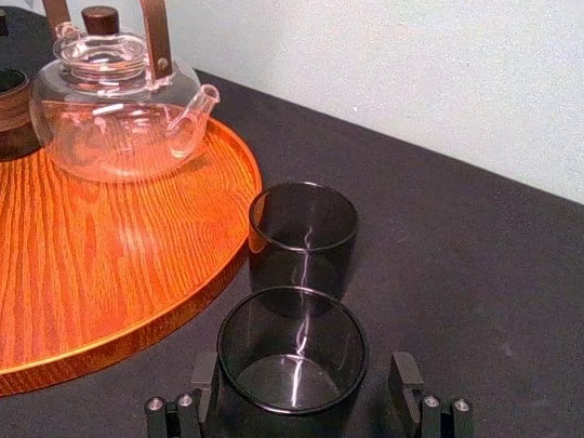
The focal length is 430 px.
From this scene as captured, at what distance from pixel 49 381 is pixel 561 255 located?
354mm

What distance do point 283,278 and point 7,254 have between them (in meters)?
0.195

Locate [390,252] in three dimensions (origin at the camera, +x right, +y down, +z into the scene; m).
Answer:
(0.073, 0.025, 0.314)

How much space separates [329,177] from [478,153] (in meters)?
0.157

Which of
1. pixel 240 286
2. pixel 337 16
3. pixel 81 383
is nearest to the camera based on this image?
pixel 81 383

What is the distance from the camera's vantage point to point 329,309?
0.213 m

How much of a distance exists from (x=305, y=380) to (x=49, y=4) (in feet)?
1.160

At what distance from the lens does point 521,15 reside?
1.147 feet

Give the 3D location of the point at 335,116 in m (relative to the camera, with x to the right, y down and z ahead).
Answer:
(0.050, -0.118, 0.498)

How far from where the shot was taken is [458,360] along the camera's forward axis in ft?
0.801

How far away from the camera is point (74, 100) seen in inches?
12.67

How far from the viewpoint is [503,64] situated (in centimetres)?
37.3

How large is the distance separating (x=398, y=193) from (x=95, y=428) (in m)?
0.285

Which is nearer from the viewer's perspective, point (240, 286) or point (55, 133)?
point (240, 286)

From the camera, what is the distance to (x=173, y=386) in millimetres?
222

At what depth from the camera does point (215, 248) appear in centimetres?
30.3

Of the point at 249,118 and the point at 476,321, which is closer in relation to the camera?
the point at 476,321

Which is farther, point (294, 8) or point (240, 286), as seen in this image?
point (294, 8)

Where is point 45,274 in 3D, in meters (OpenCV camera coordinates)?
(-0.162, 0.036, 0.276)

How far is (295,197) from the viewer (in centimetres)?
28.0

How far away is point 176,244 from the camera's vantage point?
0.998ft

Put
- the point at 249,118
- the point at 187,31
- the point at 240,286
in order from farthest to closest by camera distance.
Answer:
the point at 187,31 → the point at 249,118 → the point at 240,286

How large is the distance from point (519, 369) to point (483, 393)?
31 mm
